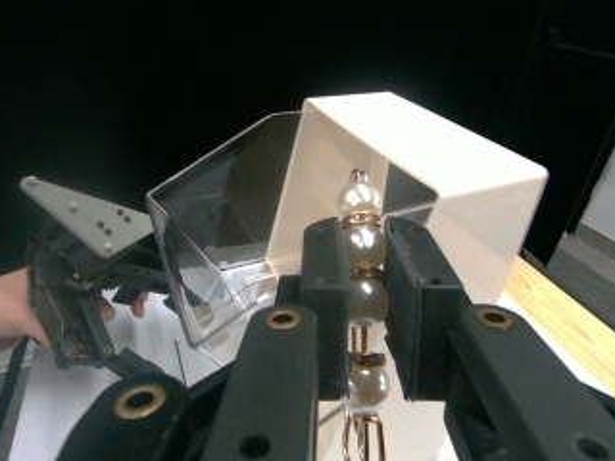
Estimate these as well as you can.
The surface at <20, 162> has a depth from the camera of 0.814m.
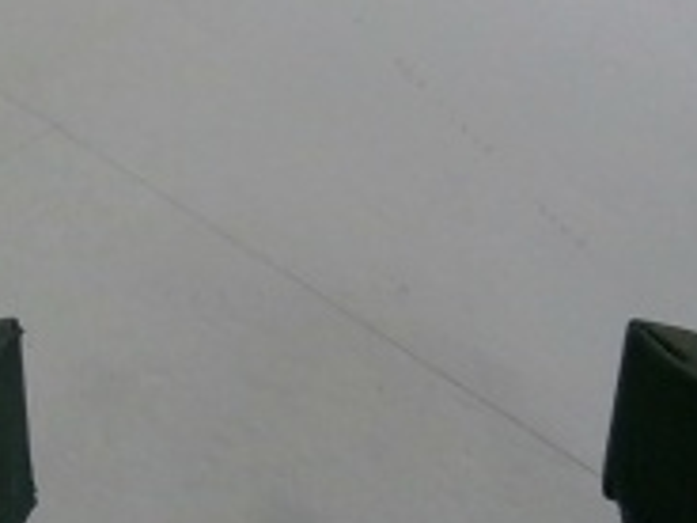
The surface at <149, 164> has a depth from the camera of 0.197m.
